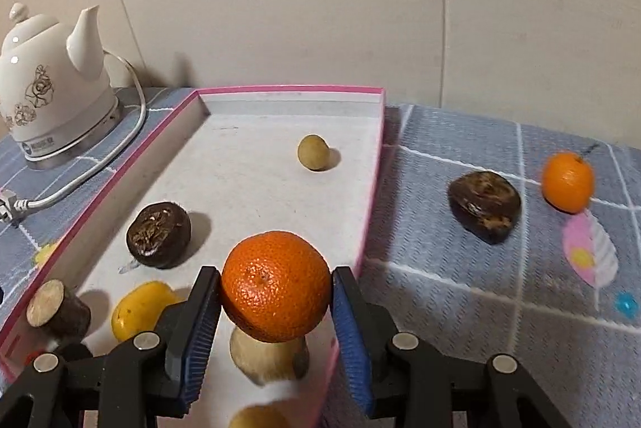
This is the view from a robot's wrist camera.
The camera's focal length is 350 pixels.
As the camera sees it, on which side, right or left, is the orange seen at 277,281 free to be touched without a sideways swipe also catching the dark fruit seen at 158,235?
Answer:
right
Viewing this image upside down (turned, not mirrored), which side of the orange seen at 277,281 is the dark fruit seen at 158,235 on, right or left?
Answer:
right
